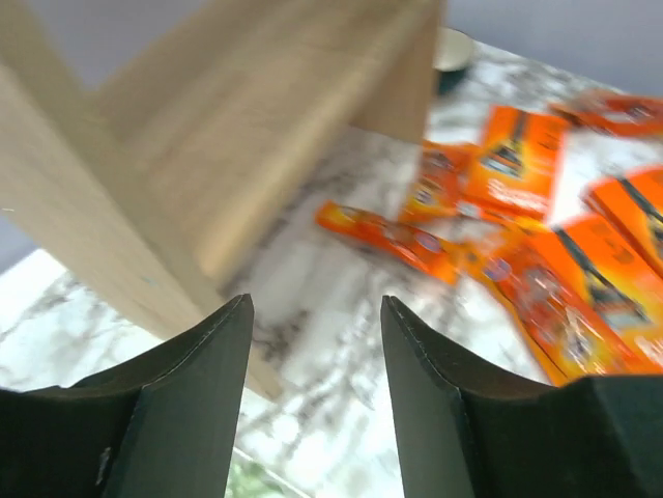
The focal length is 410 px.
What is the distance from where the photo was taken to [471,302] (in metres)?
0.429

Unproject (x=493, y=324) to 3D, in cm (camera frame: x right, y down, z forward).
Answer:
(16.3, 7.2, 41.4)

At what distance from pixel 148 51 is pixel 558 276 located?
432 millimetres

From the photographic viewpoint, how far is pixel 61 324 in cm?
45.0

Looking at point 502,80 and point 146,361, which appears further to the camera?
point 502,80

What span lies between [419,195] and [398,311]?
1.158 ft

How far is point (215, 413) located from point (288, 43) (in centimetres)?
32.0

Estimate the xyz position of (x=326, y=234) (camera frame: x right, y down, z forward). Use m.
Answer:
(-0.009, -0.023, 0.492)

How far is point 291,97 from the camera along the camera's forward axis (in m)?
0.297

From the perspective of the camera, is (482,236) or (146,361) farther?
(482,236)

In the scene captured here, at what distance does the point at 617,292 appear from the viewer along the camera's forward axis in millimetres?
398

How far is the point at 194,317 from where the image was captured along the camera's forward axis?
0.244 m

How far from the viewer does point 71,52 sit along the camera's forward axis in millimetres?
442

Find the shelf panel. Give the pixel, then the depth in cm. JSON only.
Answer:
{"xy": [156, 208], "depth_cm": 16.6}

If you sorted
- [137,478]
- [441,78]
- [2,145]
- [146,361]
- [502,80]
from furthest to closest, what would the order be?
1. [502,80]
2. [441,78]
3. [2,145]
4. [146,361]
5. [137,478]

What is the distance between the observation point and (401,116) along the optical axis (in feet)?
1.781

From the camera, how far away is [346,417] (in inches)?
14.79
